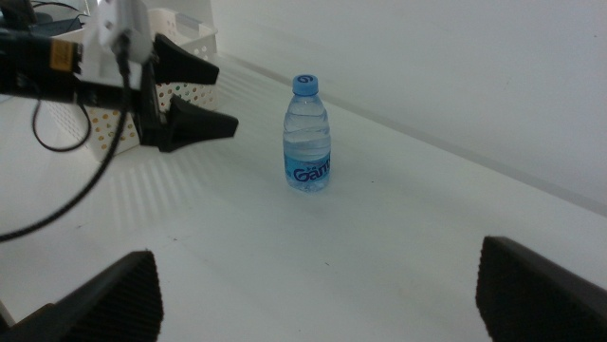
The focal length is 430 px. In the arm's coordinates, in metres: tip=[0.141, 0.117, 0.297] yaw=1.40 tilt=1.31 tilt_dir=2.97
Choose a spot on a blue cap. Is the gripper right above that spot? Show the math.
Blue cap: pixel (304, 81)
Where the gripper would land: below the image
Gap right in the image ≈ -0.003 m
Gap up in the image ≈ 0.417 m
Image right, in the arm's axes = (cos(yaw), sin(yaw)) = (cos(1.40), sin(1.40)) = (0.170, 0.985)
Image up, in the arm's axes = (-sin(yaw), cos(yaw)) = (-0.985, 0.170)
Move = gap right × image right + gap up × image up = -0.003 × (0.170, 0.985) + 0.417 × (-0.985, 0.170) = (-0.411, 0.068) m
Goal = tip + move = (0.141, 0.117) + (-0.411, 0.068) = (-0.270, 0.185) m
Distance to move = √((-0.411)² + 0.068²) = 0.417 m
Lined up (within 0.02 m)? 0.417 ≥ 0.02, so no
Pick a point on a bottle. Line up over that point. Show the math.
Bottle: pixel (306, 137)
Where the gripper would land: below the image
Gap right in the image ≈ 0.000 m
Gap up in the image ≈ 0.403 m
Image right, in the arm's axes = (cos(yaw), sin(yaw)) = (cos(1.40), sin(1.40)) = (0.170, 0.985)
Image up, in the arm's axes = (-sin(yaw), cos(yaw)) = (-0.985, 0.170)
Move = gap right × image right + gap up × image up = 0.000 × (0.170, 0.985) + 0.403 × (-0.985, 0.170) = (-0.397, 0.069) m
Goal = tip + move = (0.141, 0.117) + (-0.397, 0.069) = (-0.256, 0.186) m
Distance to move = √((-0.397)² + 0.069²) = 0.403 m
Lined up before the move (within 0.02 m)? 0.403 ≥ 0.02, so no
